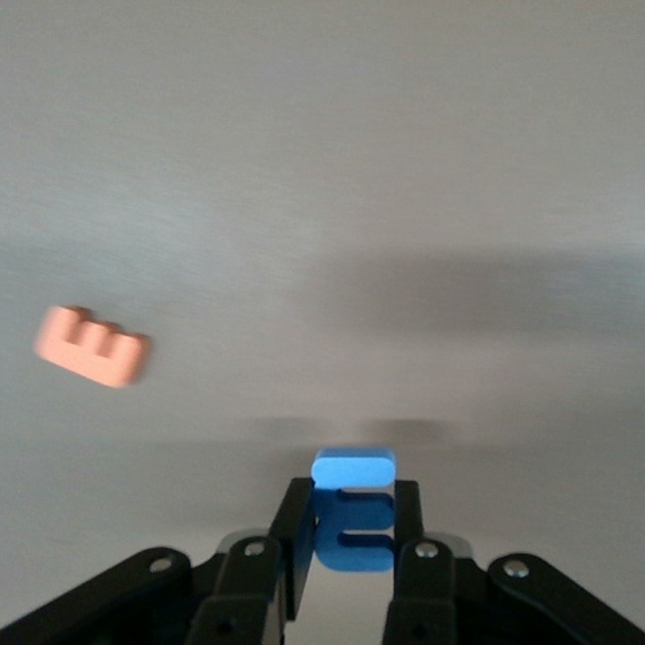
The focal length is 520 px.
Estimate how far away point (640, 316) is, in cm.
19.3
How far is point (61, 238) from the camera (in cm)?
18.6
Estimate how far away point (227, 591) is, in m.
0.100
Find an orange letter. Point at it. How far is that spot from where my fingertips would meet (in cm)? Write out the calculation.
Where the fingertips would meet: pixel (353, 525), depth ≈ 16.4 cm
Orange letter: pixel (92, 346), depth ≈ 18.3 cm
Forward = object depth - fingertip depth = 18.3 - 16.4 = 1.9 cm
Right of the fingertips ≈ -9.4 cm
Down from the fingertips ≈ -5.6 cm
Distance = sqrt(forward^2 + right^2 + down^2) = sqrt(1.9^2 + (-9.4)^2 + (-5.6)^2) = 11.1 cm
